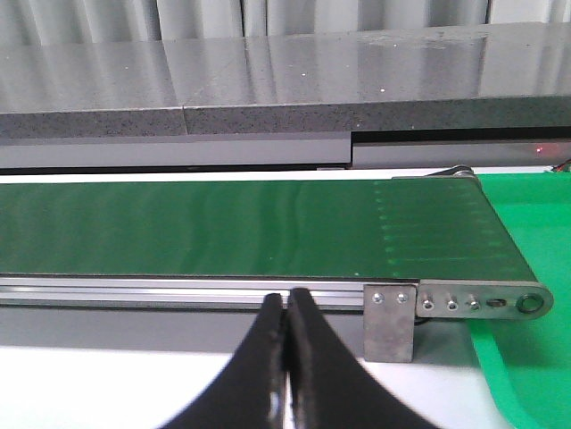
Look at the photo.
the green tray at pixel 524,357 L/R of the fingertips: right
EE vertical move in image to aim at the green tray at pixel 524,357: down
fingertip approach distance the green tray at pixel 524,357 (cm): 15.6
